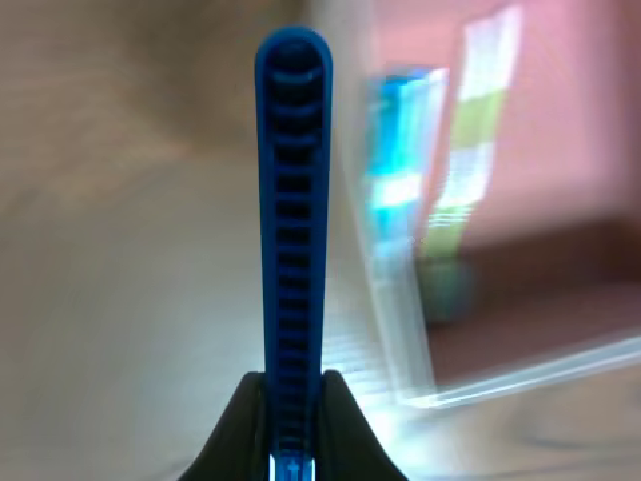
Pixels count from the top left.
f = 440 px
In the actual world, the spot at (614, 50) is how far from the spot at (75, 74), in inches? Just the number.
13.6
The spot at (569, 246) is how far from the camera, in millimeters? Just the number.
308
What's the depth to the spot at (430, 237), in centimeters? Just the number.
28.9
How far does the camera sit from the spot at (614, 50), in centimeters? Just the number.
30.6
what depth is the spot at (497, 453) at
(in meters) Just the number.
0.318
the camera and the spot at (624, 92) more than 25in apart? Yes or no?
no
